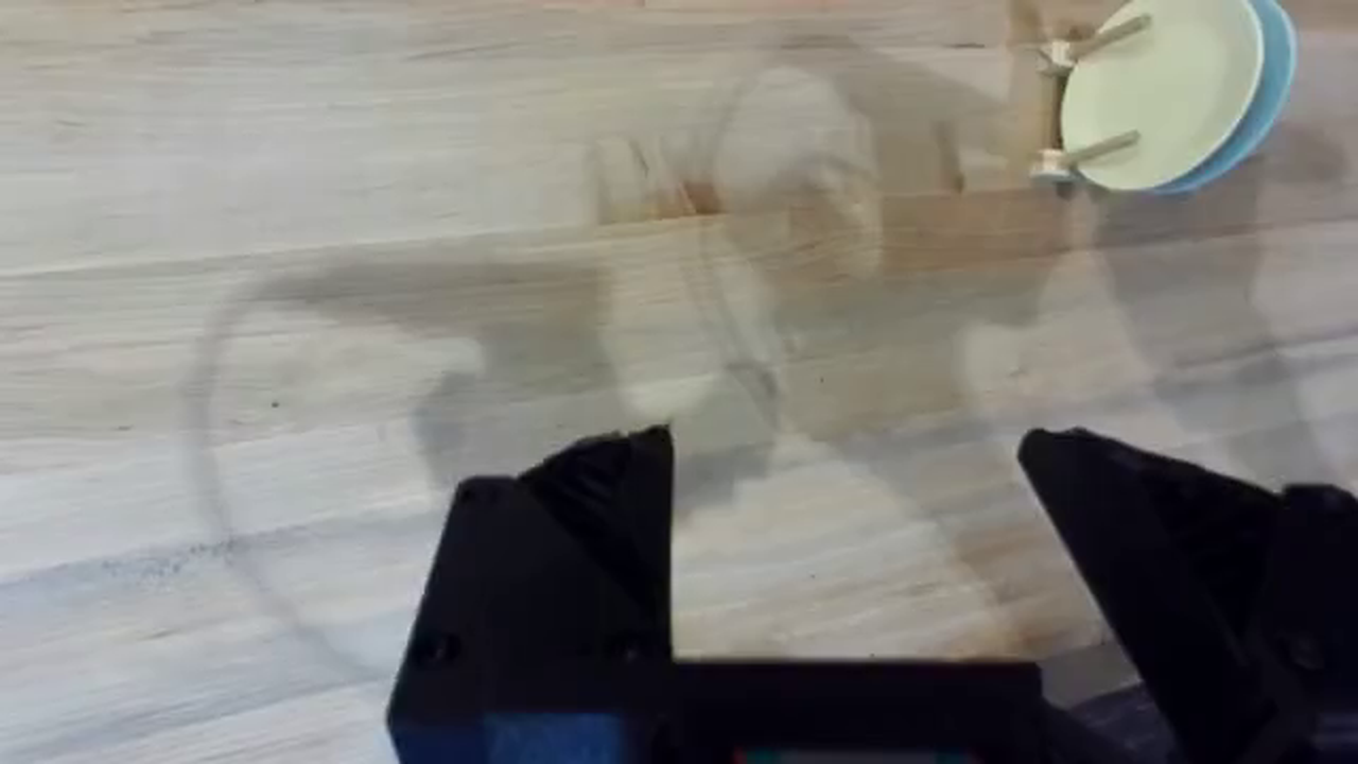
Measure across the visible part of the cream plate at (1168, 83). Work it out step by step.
Real size ≈ 10.8 cm
Edge pixels: (1066, 95), (1255, 95)
Size in the image = 1255 - 1066 = 189 px
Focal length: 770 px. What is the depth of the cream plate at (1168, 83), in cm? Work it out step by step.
Depth = focal length × real size / size in the image = 770 × 10.8 / 189 = 44.0 cm
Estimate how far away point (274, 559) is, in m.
0.397
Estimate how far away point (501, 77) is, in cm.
41.1
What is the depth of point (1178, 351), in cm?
54.8
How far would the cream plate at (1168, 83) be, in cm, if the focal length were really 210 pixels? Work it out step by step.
Depth = focal length × real size / size in the image = 210 × 10.8 / 189 = 12.0 cm
